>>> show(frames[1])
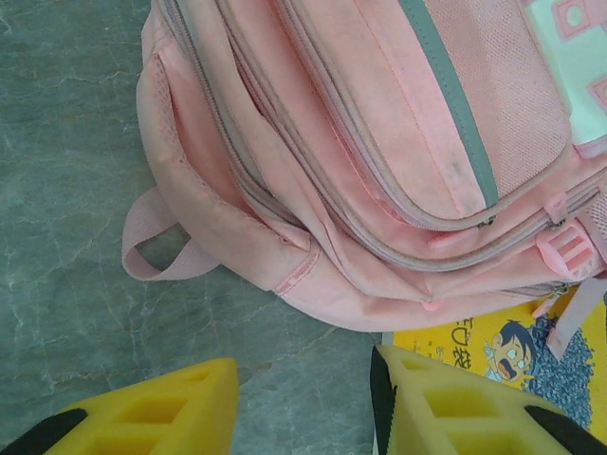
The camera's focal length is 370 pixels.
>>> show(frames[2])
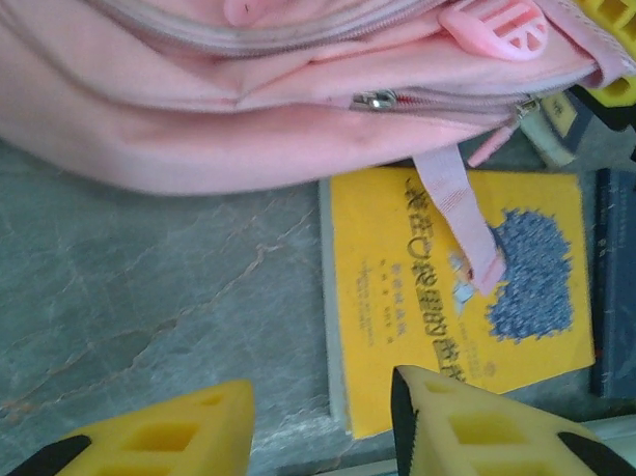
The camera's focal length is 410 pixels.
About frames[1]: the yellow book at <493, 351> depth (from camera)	27.9 cm.
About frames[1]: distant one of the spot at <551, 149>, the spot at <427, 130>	The spot at <551, 149>.
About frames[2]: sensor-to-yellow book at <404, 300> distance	23.3 cm.
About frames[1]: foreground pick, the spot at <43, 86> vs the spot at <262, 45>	The spot at <262, 45>.
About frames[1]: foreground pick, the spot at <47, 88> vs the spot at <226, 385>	The spot at <226, 385>.
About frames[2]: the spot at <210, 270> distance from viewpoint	20.2 cm.
